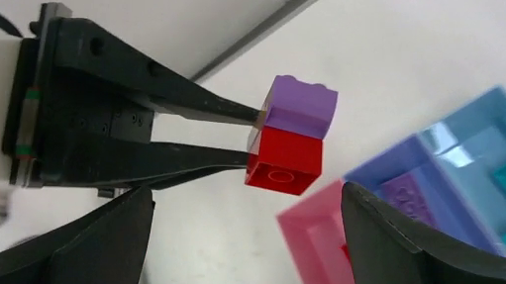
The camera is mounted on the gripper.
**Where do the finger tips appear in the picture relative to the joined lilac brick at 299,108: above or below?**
below

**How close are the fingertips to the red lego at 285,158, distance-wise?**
1.6 inches

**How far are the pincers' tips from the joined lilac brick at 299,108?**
2.2 inches

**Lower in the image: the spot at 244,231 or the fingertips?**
the spot at 244,231

